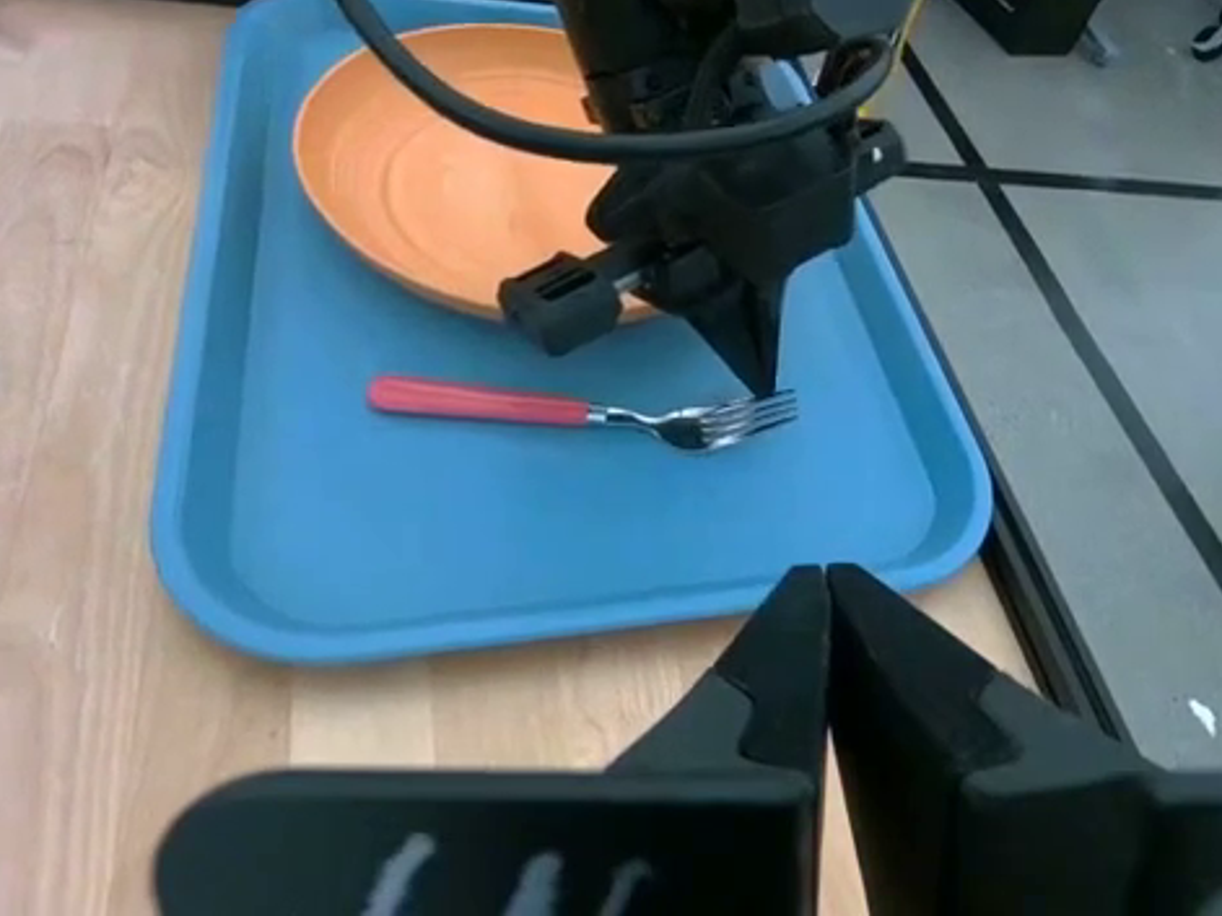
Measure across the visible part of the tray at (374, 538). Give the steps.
Physical size ≈ 35.7 cm
Edge pixels: (182, 304), (968, 433)
Size in the image = √((968 − 182)² + (433 − 304)²) = 797 px
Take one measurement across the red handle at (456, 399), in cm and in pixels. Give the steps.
Physical size ≈ 9.5 cm
Edge pixels: (369, 393), (586, 409)
Size in the image = √((586 − 369)² + (409 − 393)²) = 218 px
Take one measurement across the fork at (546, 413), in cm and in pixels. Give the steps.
Physical size ≈ 19.2 cm
Edge pixels: (374, 407), (789, 422)
Size in the image = √((789 − 374)² + (422 − 407)²) = 415 px
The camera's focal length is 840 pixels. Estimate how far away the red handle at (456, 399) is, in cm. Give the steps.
Distance from the camera = focal length × physical size / size in the image = 840 × 9.5 / 218 = 36.6 cm
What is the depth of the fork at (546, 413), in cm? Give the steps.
Distance from the camera = focal length × physical size / size in the image = 840 × 19.2 / 415 = 38.9 cm
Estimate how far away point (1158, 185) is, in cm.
242.1
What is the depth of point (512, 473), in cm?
36.9
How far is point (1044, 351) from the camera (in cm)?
185.1
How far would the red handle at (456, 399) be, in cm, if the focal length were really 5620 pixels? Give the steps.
Distance from the camera = focal length × physical size / size in the image = 5620 × 9.5 / 218 = 244.9 cm
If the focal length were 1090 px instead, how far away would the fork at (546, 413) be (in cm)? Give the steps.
Distance from the camera = focal length × physical size / size in the image = 1090 × 19.2 / 415 = 50.4 cm
